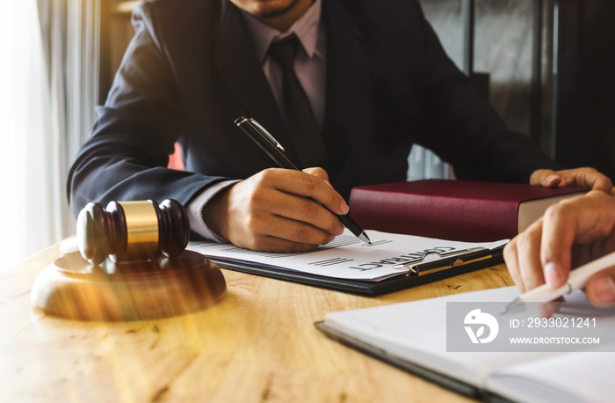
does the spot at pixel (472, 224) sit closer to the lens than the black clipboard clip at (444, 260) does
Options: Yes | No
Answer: No
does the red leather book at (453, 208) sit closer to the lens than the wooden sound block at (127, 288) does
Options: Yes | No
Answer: No
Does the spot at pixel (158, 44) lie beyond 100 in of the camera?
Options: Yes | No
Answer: No
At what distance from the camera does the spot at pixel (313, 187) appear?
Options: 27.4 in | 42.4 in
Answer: 27.4 in
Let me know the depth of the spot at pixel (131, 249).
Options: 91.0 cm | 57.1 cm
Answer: 57.1 cm
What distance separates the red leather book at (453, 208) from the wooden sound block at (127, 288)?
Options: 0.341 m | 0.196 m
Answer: 0.341 m
